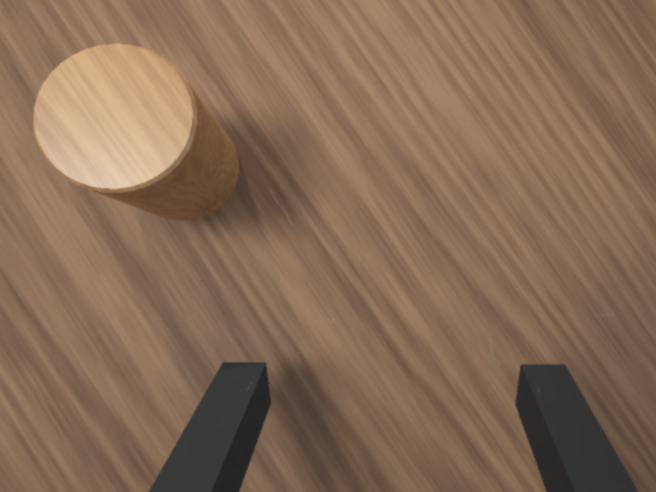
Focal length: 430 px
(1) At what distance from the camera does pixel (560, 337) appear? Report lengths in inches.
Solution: 6.3 inches
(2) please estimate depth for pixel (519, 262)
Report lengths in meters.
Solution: 0.162 meters
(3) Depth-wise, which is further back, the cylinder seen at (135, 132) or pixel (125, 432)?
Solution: pixel (125, 432)
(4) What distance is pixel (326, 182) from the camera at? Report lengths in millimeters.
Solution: 166 millimeters
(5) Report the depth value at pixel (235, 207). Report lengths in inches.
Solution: 6.6 inches
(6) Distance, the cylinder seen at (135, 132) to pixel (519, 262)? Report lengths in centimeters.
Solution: 13.7 centimeters
